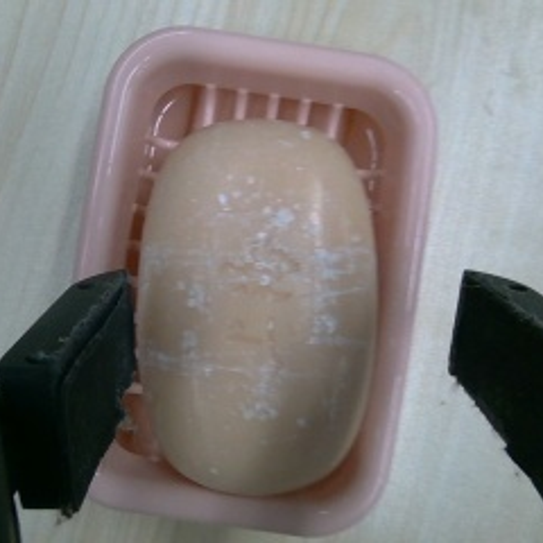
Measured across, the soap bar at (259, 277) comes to 5.5 centimeters.
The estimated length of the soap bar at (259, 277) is 8.9 centimeters.
